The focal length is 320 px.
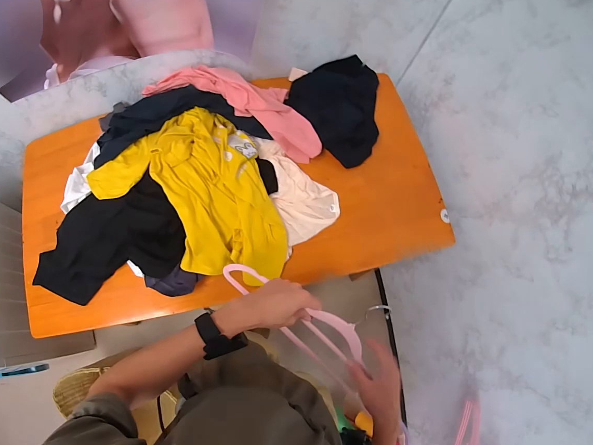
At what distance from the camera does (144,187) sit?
0.58 meters

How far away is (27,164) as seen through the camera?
662 mm

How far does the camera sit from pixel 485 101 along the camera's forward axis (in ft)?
2.24

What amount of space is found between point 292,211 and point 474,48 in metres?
0.66

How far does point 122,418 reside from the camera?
23.7cm

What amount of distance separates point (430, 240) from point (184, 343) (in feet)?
2.35

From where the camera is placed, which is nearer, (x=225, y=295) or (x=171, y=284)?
(x=171, y=284)

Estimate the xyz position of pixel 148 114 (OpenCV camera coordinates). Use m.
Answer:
(-0.331, -0.260, 0.654)

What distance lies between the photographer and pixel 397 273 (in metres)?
1.36

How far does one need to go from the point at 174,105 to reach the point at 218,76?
0.416 ft

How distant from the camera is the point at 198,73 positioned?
69.9 cm

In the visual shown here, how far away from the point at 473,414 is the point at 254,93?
1102mm

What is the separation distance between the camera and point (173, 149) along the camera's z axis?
62.9cm

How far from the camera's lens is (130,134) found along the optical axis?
0.64m

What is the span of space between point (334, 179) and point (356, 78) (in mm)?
316

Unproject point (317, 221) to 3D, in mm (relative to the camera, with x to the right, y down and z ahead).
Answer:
(51, -3, 770)

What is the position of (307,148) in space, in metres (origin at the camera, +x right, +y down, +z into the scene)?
(0.030, -0.183, 0.773)

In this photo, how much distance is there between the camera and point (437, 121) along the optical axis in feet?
2.95

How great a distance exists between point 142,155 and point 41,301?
17.50 inches

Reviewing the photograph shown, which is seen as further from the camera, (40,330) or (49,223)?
(49,223)
